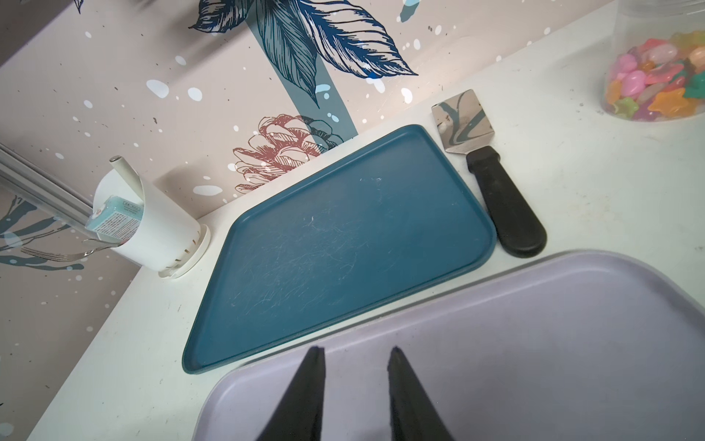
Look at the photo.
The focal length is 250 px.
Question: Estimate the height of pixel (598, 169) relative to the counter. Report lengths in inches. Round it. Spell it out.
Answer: zero inches

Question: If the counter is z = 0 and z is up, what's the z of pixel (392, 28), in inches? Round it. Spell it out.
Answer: five inches

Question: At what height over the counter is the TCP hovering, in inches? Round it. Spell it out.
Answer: five inches

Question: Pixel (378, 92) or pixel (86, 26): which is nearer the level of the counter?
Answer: pixel (378, 92)

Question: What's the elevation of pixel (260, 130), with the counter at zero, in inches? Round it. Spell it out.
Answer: four inches

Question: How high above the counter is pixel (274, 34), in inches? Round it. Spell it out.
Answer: eight inches

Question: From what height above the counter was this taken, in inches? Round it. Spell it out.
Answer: eight inches

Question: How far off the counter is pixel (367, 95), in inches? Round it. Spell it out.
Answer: two inches

